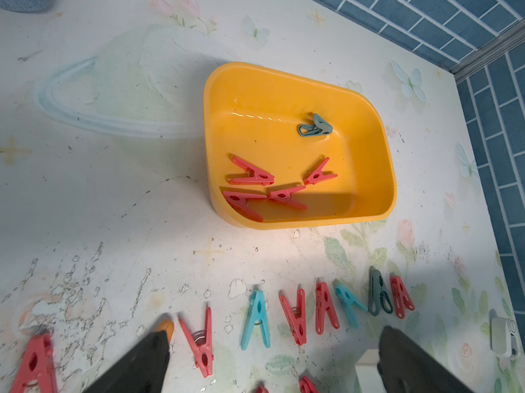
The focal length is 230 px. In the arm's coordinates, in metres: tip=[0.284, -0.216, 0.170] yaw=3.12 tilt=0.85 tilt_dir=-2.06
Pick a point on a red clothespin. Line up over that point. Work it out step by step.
Red clothespin: pixel (36, 368)
Spot straight below the gripper: (202, 294)
Offset right in the image ~ -0.116 m
Offset up in the image ~ -0.043 m
Image right, in the arm's axes = (cos(yaw), sin(yaw)) = (cos(3.12), sin(3.12)) = (-1.000, 0.022)
Image up, in the arm's axes = (-sin(yaw), cos(yaw)) = (-0.022, -1.000)
Move = offset right * image right + offset up * image up = -0.116 * (-1.000, 0.022) + (-0.043) * (-0.022, -1.000) = (0.117, 0.040) m
New position = tip + move = (0.284, -0.216) + (0.117, 0.040) = (0.401, -0.176) m
Distance to move = sqrt(0.117**2 + 0.040**2) = 0.124 m
Already lined up (within 0.02 m)? 0.124 >= 0.02, so no
